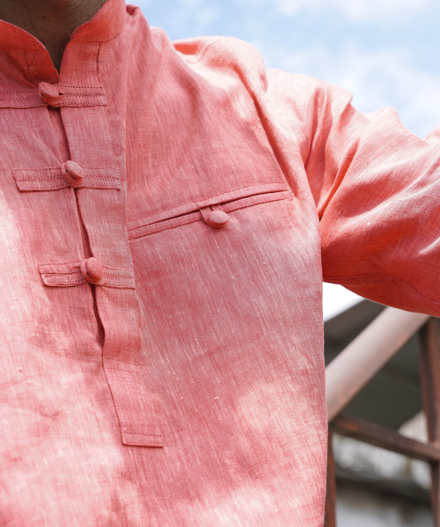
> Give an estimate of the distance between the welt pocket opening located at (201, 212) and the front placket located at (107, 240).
It comes to 8.3 cm.
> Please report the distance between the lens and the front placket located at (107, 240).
65.7 cm.
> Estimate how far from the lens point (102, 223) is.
Depth: 66.0 cm.
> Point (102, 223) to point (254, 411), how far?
They're about 17.5 cm apart.
